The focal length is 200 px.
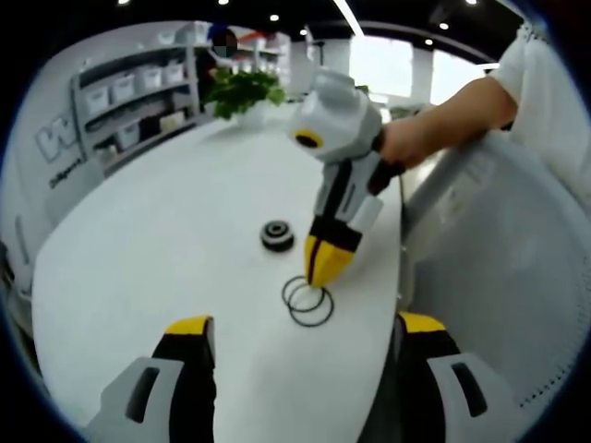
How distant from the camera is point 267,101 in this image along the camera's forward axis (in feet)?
2.358

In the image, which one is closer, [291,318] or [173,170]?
[291,318]

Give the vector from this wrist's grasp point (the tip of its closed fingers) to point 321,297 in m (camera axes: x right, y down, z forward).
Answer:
(0.018, 0.014, 0.078)

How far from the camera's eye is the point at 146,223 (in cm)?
30.1

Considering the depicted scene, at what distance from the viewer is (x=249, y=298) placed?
0.195m

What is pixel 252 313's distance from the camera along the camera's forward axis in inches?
7.16

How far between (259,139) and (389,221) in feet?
1.768

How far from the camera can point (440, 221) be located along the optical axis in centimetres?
22.1

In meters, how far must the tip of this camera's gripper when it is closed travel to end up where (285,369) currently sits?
0.072

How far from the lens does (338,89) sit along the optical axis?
124 millimetres

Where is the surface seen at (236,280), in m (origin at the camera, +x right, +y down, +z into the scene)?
(-0.074, 0.061, 0.213)

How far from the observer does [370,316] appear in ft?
0.571

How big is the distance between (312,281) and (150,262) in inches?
9.60

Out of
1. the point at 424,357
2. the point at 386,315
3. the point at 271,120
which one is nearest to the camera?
the point at 424,357

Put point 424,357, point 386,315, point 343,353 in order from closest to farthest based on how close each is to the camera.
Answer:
point 424,357 → point 343,353 → point 386,315

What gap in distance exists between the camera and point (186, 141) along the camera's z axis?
2.547 feet

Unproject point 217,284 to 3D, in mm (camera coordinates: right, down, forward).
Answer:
(-97, 67, 208)

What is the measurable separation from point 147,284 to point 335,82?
1.034ft

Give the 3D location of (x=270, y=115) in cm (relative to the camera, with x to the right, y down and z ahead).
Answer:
(-18.5, -67.0, 103.9)

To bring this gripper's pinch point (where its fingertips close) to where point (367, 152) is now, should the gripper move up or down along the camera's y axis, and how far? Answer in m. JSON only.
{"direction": "up", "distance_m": 0.123}

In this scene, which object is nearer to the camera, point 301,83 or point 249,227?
point 249,227

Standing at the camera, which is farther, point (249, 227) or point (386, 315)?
point (249, 227)

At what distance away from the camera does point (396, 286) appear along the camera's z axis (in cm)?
19.7

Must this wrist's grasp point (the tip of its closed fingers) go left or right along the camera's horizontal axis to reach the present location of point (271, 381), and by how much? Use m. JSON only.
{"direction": "left", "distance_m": 0.028}

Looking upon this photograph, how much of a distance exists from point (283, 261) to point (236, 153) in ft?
1.419

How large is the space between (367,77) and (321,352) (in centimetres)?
536.9

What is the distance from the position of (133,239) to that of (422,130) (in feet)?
1.547
